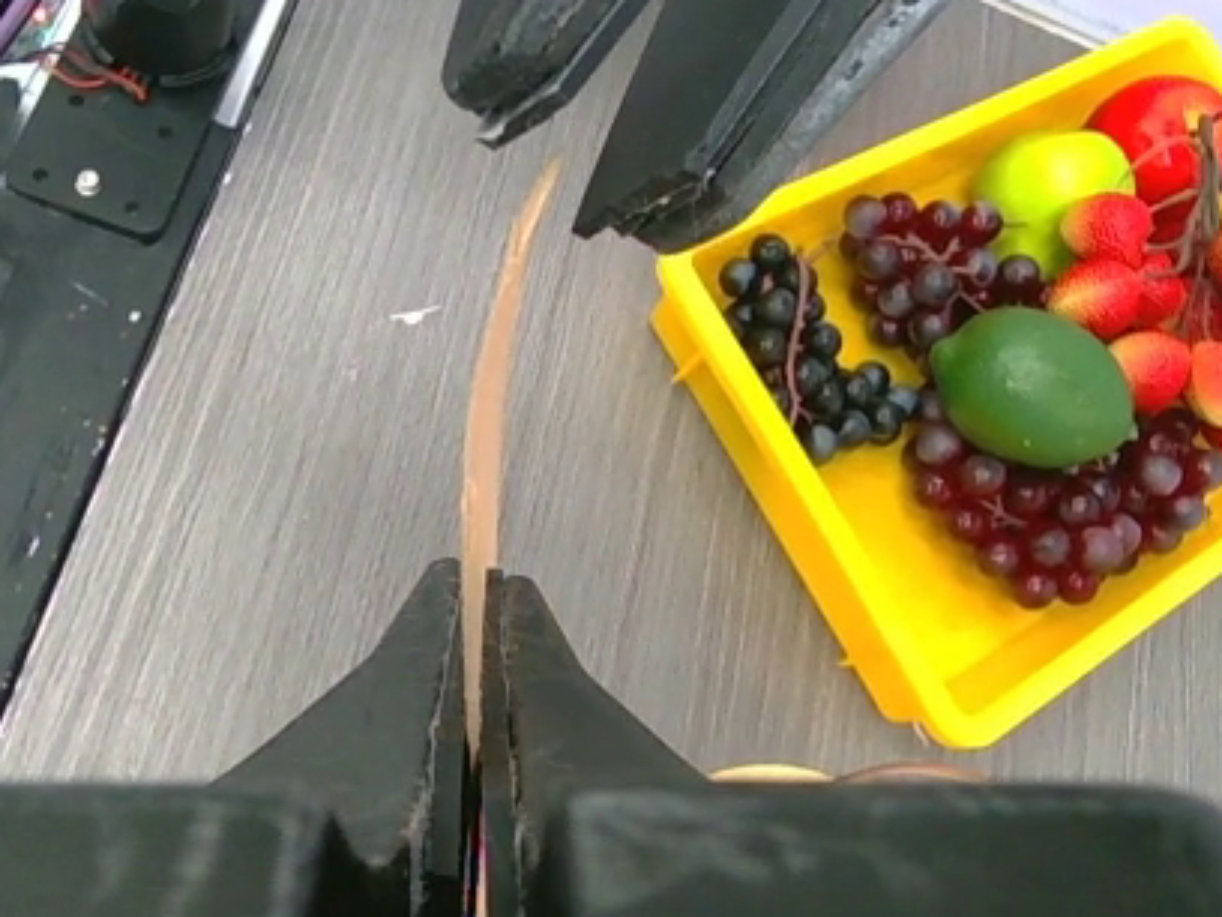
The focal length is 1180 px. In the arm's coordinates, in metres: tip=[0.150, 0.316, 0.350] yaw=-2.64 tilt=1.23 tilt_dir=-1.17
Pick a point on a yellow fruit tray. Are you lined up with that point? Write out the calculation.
Yellow fruit tray: pixel (897, 630)
Where the gripper would land if lowered straight down: (255, 780)
Error right in the image ≈ 0.245 m
Error up in the image ≈ 0.060 m
Image right, in the arm's axes = (cos(yaw), sin(yaw)) = (cos(-2.64), sin(-2.64)) = (-0.877, -0.481)
Image up, in the arm's axes = (-sin(yaw), cos(yaw)) = (0.481, -0.877)
Move = error right × image right + error up × image up = 0.245 × (-0.877, -0.481) + 0.060 × (0.481, -0.877) = (-0.186, -0.170) m
Goal = tip + move = (0.150, 0.316) + (-0.186, -0.170) = (-0.036, 0.146) m
Distance to move = √((-0.186)² + (-0.170)²) = 0.252 m
Lined up (within 0.02 m)? 0.252 ≥ 0.02, so no
